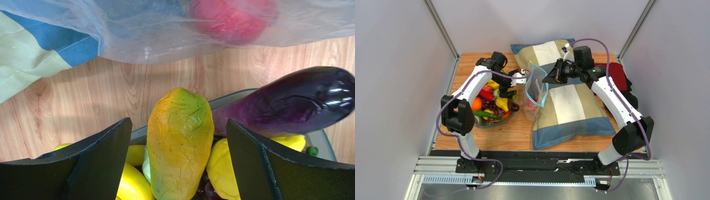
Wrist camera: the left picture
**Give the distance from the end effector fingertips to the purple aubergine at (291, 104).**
3.3 inches

